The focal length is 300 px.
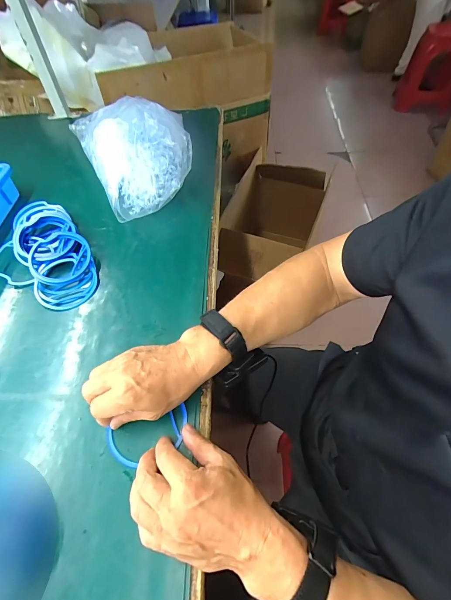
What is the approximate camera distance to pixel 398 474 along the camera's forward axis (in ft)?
0.846

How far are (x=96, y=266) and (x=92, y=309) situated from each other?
8.7cm

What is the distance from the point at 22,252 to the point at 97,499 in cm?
39.0

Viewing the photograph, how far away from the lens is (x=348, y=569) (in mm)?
267

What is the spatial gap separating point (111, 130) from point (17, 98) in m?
0.753

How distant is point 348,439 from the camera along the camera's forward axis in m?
0.352

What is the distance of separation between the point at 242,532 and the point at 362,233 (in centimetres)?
32.5

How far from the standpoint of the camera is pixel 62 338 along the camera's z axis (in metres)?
0.433

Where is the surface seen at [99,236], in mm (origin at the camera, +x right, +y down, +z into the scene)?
(-228, -115, 546)

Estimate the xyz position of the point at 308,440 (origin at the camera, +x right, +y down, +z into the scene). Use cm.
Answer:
(12.7, 21.5, 46.1)

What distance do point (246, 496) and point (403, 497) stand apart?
13.4 centimetres

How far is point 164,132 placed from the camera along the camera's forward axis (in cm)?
56.7

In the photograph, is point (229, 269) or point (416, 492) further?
point (229, 269)

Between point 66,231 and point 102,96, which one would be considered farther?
point 102,96

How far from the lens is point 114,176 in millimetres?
547

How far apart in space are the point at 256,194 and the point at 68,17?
90.0cm

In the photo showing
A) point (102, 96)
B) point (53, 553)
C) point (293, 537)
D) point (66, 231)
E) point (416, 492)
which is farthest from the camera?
point (102, 96)

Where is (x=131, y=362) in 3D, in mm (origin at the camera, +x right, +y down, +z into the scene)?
(-102, 68, 326)

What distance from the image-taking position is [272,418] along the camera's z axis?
0.654m

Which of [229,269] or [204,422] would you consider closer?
[204,422]

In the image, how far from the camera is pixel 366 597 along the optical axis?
25.0cm

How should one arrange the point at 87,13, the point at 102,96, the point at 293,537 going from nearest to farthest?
1. the point at 293,537
2. the point at 102,96
3. the point at 87,13

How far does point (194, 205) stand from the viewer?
611mm
